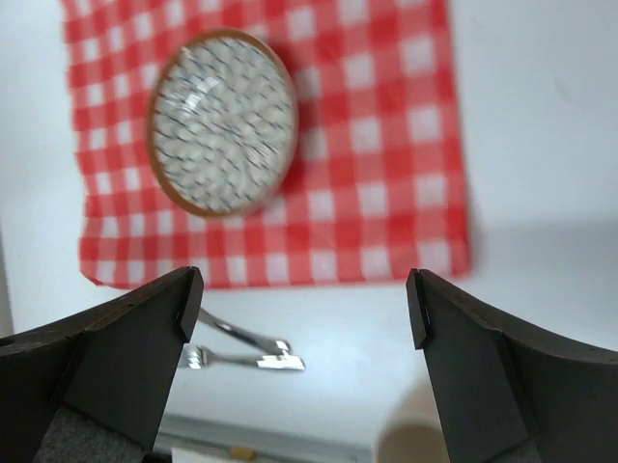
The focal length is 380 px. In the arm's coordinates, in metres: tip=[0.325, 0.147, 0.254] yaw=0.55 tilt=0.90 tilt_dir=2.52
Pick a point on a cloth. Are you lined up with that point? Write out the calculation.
Cloth: pixel (368, 207)
Where the gripper would land if it went straight down: (419, 236)
Error right in the picture ≈ -0.053 m
Error up in the picture ≈ 0.026 m
Picture right, in the arm's axes = (cos(yaw), sin(yaw)) = (cos(0.55), sin(0.55)) = (0.853, 0.523)
Picture up, in the arm's axes = (-sin(yaw), cos(yaw)) = (-0.523, 0.853)
Move = error right · picture right + error up · picture up = -0.053 · (0.853, 0.523) + 0.026 · (-0.523, 0.853) = (-0.059, -0.006) m
New position = tip + move = (0.325, 0.147) + (-0.059, -0.006) = (0.266, 0.141) m
Length of the move = √((-0.059)² + (-0.006)²) = 0.059 m
Lined up (within 0.02 m)? 0.059 ≥ 0.02, so no
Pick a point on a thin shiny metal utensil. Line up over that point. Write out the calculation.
Thin shiny metal utensil: pixel (196, 357)
Where the gripper would land if it went straight down: (419, 236)
Error right in the picture ≈ -0.288 m
Error up in the picture ≈ -0.173 m
Picture right, in the arm's axes = (cos(yaw), sin(yaw)) = (cos(0.55), sin(0.55)) = (0.853, 0.523)
Picture up, in the arm's axes = (-sin(yaw), cos(yaw)) = (-0.523, 0.853)
Move = error right · picture right + error up · picture up = -0.288 · (0.853, 0.523) + (-0.173) · (-0.523, 0.853) = (-0.155, -0.298) m
New position = tip + move = (0.325, 0.147) + (-0.155, -0.298) = (0.170, -0.151) m
Length of the move = √((-0.155)² + (-0.298)²) = 0.336 m
Lined up already (within 0.02 m)? 0.336 ≥ 0.02, so no
